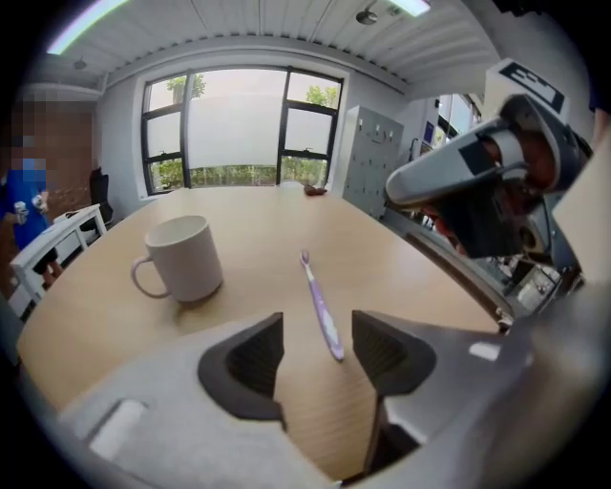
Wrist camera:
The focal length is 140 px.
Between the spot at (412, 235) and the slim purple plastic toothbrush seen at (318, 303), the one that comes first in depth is the slim purple plastic toothbrush seen at (318, 303).
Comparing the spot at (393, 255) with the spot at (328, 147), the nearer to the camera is the spot at (393, 255).
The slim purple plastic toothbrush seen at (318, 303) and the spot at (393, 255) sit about 234 mm from each other.
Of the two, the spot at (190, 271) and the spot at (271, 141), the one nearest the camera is the spot at (190, 271).
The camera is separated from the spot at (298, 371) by 110 mm.
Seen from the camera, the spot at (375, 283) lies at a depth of 228 mm.
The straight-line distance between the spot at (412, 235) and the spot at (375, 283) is 2172 mm.
